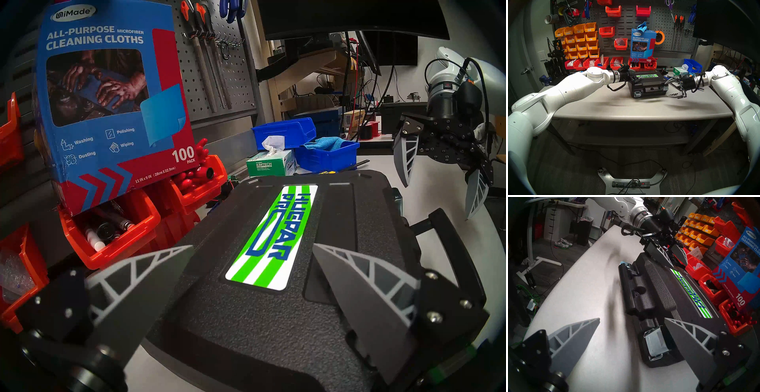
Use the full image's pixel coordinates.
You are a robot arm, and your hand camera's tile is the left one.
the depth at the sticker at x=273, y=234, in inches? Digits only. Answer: 6.0
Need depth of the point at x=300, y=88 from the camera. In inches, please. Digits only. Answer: 47.8
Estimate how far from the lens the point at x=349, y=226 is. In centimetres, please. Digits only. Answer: 14.3
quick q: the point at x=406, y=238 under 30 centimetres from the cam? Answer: yes
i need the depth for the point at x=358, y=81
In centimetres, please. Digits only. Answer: 145.9
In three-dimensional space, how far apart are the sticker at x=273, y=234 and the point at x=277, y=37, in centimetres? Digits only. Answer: 52.1
